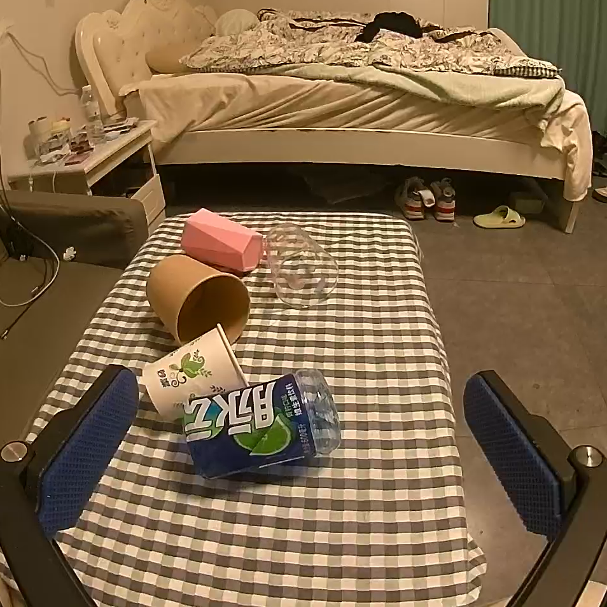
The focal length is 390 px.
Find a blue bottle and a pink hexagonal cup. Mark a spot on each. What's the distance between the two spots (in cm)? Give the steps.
Blue bottle: pixel (283, 419), depth ~ 26.0 cm
Pink hexagonal cup: pixel (212, 238), depth ~ 48.0 cm
Gap in the image plane ~ 16.9 cm
Depth gap = 48.0 - 26.0 = 22.0 cm
Total distance = sqrt(gap in the image plane**2 + depth gap**2) = sqrt(16.9**2 + 22.0**2) = 27.7 cm
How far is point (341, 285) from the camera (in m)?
0.469
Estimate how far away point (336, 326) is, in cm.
41.4
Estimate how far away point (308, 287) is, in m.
0.469
